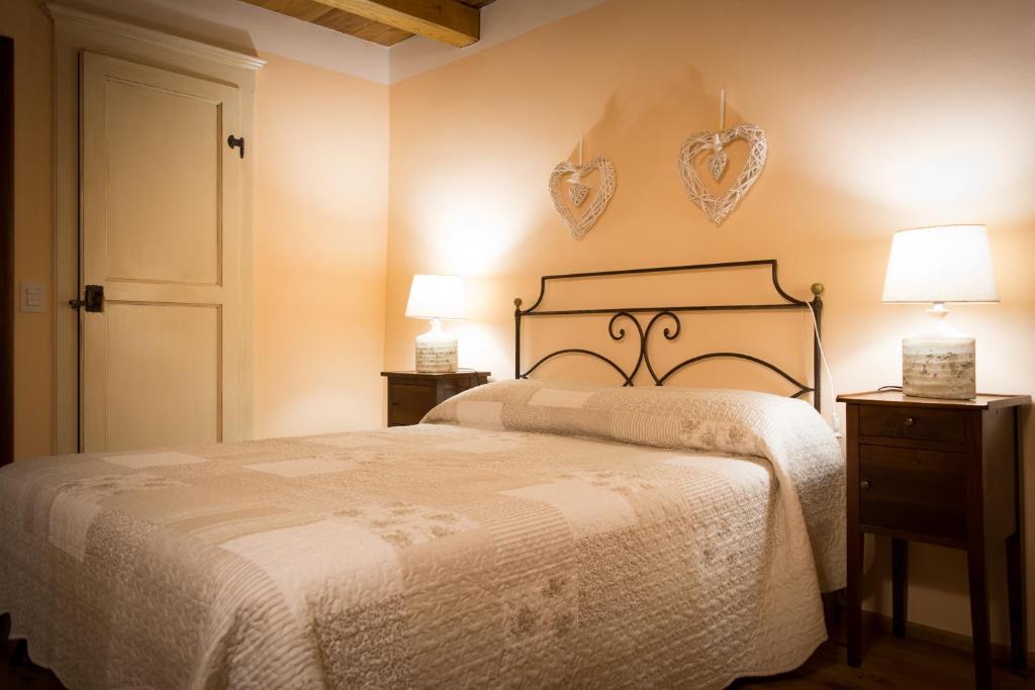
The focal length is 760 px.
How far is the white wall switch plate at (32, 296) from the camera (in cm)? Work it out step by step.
Edges: (32, 281), (32, 312)
Actual size ≈ 12.7 cm
Size in the image = 312 − 281 = 31 px
Depth = focal length × actual size ÷ size in the image = 760 × 12.7 ÷ 31 = 311.4 cm
